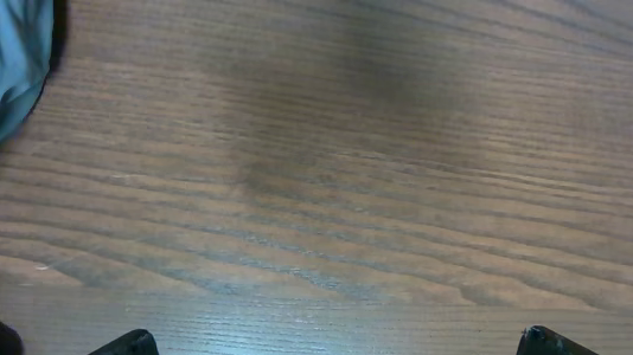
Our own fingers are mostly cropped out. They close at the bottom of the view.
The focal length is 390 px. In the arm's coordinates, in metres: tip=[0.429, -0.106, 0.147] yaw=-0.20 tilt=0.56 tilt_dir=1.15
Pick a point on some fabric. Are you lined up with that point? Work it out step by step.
Fabric: at (2, 25)
Spot straight below the gripper: (303, 286)
Gap right in the image ≈ -0.164 m
Gap up in the image ≈ 0.140 m
Image right, in the arm's axes = (cos(yaw), sin(yaw)) = (cos(-0.20), sin(-0.20)) = (0.980, -0.199)
Image up, in the arm's axes = (-sin(yaw), cos(yaw)) = (0.199, 0.980)
Move = gap right × image right + gap up × image up = -0.164 × (0.980, -0.199) + 0.140 × (0.199, 0.980) = (-0.133, 0.170) m
Target = tip + move = (0.429, -0.106) + (-0.133, 0.170) = (0.296, 0.064) m
Length of the move = √((-0.133)² + 0.170²) = 0.216 m
Lined up (within 0.02 m)? 0.216 ≥ 0.02, so no
